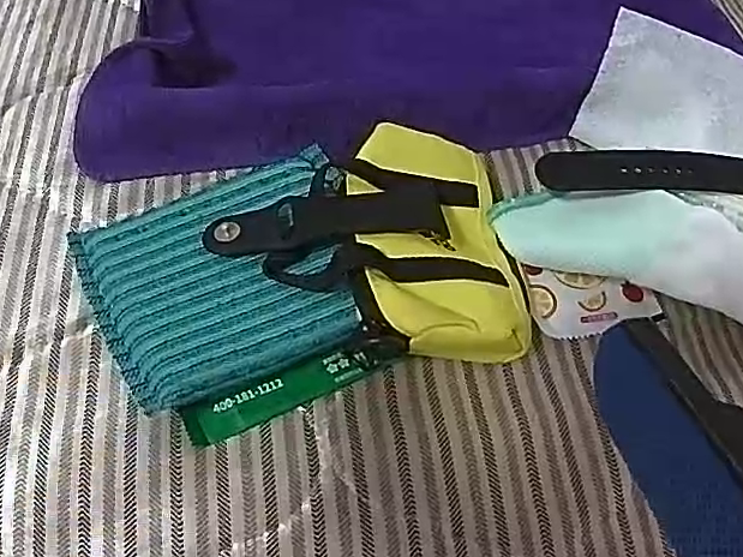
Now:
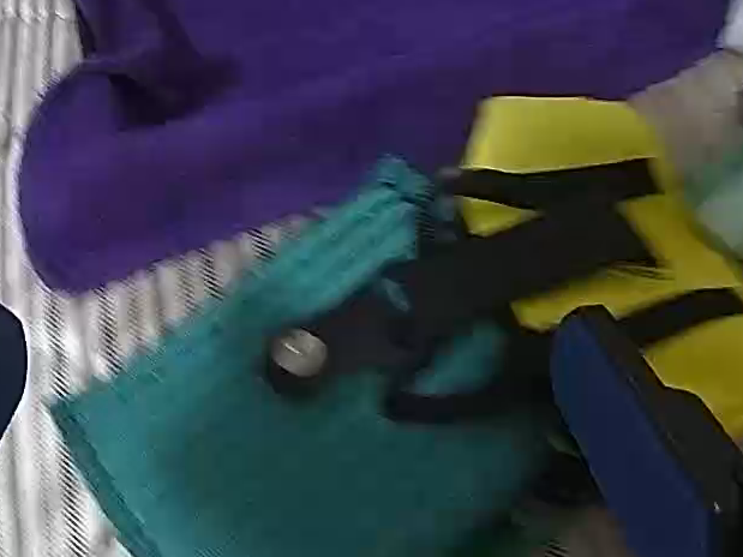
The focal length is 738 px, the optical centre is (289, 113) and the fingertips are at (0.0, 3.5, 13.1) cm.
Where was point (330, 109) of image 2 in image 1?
[285, 105]
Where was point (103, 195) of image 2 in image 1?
[130, 124]
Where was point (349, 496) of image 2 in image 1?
[234, 315]
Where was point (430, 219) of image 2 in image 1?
[322, 180]
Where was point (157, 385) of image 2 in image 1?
[138, 235]
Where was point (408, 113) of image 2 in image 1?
[335, 120]
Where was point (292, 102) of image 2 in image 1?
[263, 95]
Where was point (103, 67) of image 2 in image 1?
[150, 45]
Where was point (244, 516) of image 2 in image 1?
[171, 314]
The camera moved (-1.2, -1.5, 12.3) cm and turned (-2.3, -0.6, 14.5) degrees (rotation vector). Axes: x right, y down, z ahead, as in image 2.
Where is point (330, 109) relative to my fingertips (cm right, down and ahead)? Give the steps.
In image 1: (285, 105)
Lens distortion: small
With the camera's turn undone = (285, 105) rotated by (2.3, 0.6, -14.5) degrees = (287, 76)
Disparity in x = 287 - 330 = -43 px
Pixels from centre = 287 - 289 = -2 px
Depth = (focal length × move right - pixels from centre × move ahead) / disparity = (738 × (-1.2) - (-2) × 12.3) / (-43) = (-885.6 - (-24.6)) / (-43) = -861 / (-43) = 20.0 cm
Right of the camera = (x - centre x) × depth / focal length = (330 - 289) × 20.0 / 738 = 1.1 cm
Down from the camera = (y - centre y) × depth / focal length = (109 - 113) × 20.0 / 738 = -0.1 cm
From the fingertips = (right, down, depth) - fingertips = (1.1, -0.1, 20.0) - (0.0, 3.5, 13.1) = (1.1, -3.6, 6.9) cm
Would closing now pinch that exact spot? no
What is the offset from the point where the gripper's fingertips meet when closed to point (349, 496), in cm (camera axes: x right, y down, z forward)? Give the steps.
In image 1: (234, 315)
Lens distortion: too large to triangulate
Depth by eye ≈ 13.9 cm
Right of the camera ≈ 1.3 cm
Down from the camera ≈ 8.0 cm
From the fingertips = (right, down, depth) - fingertips = (1.3, 8.0, 13.9) - (0.0, 3.5, 13.1) = (1.3, 4.5, 0.8) cm
Would closing now pinch that exact spot? no
